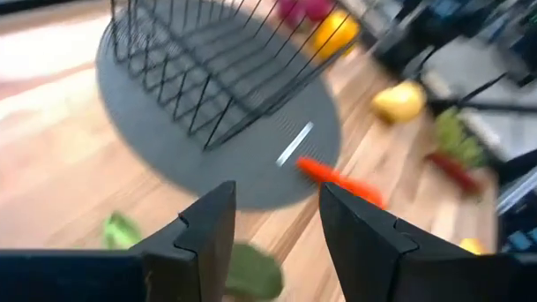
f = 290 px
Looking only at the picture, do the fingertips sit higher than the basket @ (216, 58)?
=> no
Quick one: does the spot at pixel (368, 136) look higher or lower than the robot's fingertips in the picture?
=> higher
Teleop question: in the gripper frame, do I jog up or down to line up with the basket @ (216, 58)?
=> up
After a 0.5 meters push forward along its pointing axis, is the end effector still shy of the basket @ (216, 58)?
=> no
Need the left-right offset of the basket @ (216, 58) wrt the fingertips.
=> left: 72 millimeters
